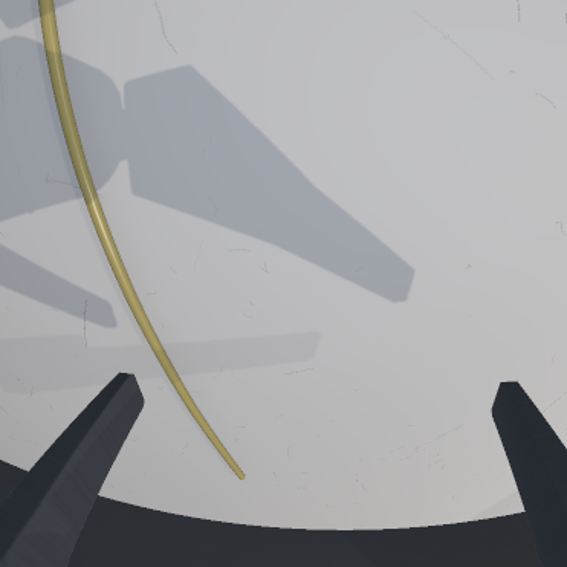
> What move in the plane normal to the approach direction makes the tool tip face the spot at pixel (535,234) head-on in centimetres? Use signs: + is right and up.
[+7.3, +3.9]
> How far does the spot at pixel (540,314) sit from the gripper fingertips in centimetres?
9.9
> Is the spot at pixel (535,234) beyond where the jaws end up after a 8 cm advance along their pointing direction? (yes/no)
no
